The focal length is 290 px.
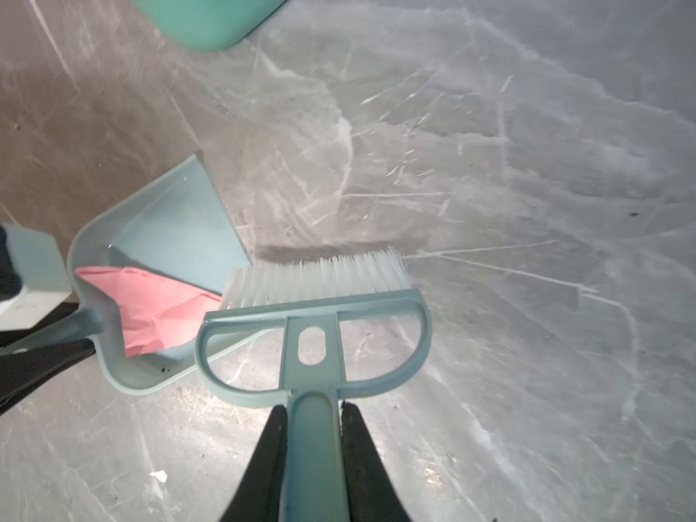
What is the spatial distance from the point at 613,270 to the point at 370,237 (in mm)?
138

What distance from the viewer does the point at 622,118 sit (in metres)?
0.19

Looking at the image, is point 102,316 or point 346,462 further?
point 102,316

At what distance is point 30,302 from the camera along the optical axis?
0.331 ft

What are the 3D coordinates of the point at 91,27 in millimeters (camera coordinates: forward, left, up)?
(223, 222, 190)

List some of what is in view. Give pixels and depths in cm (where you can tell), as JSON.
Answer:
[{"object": "matching brush", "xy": [312, 379]}, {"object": "grey veined table", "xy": [540, 226], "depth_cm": 19.1}]

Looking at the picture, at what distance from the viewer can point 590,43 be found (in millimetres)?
195

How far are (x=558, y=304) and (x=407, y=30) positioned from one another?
191 millimetres

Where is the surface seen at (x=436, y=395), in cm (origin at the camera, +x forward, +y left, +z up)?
(18.9, -5.3, -7.6)

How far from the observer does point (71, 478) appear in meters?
0.20

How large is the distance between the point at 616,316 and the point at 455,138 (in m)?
0.13

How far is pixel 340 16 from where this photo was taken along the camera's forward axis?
0.680 feet

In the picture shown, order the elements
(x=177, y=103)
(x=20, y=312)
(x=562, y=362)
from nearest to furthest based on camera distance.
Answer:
1. (x=20, y=312)
2. (x=562, y=362)
3. (x=177, y=103)

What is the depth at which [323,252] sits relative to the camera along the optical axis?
0.20 m

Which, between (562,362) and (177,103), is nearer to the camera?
(562,362)

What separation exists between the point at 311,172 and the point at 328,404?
15.1cm

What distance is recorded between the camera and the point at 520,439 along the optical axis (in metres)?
0.18

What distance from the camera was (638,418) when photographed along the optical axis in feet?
0.60
